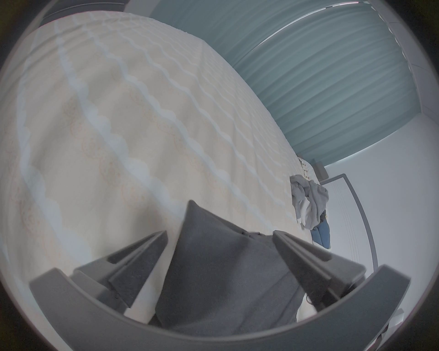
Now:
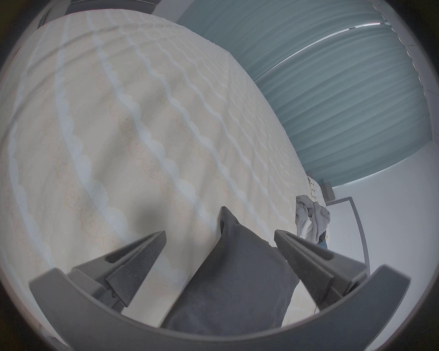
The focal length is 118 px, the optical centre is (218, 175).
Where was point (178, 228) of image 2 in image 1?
[128, 223]
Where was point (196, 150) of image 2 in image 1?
[155, 123]
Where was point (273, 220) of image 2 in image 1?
[267, 203]
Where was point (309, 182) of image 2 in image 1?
[300, 162]
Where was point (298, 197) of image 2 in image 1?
[291, 177]
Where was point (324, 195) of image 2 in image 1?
[317, 175]
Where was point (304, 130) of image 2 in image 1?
[290, 112]
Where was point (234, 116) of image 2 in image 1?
[208, 92]
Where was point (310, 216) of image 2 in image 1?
[307, 195]
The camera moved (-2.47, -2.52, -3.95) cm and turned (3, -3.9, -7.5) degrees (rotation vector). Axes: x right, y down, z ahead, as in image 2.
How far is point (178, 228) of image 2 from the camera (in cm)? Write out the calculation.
Same point in image 1: (128, 223)
Lens distortion: too large to triangulate
Depth ≈ 11.4 cm
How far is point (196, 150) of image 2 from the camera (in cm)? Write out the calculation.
Same point in image 1: (155, 123)
Lens distortion: too large to triangulate
Depth ≈ 16.5 cm
